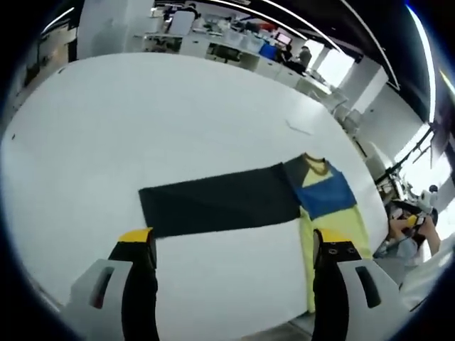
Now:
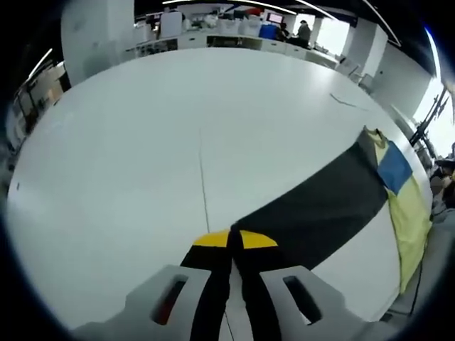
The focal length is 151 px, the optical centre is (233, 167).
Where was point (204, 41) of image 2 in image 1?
[206, 47]
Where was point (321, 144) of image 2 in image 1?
[239, 158]
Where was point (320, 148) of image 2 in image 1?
[236, 160]
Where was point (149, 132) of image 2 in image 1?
[124, 126]
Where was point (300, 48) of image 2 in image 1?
[294, 73]
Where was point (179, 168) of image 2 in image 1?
[134, 153]
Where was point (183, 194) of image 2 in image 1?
[131, 167]
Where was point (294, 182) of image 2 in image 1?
[199, 177]
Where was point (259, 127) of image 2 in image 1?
[194, 137]
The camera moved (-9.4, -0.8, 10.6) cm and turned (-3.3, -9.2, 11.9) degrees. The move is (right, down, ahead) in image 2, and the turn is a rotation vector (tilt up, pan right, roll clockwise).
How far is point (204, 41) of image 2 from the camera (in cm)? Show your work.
Match in image 1: (206, 47)
Lens distortion: too large to triangulate
Depth ≈ 147.6 cm
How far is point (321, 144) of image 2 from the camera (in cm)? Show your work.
Match in image 1: (239, 158)
Lens distortion: too large to triangulate
Depth ≈ 23.4 cm
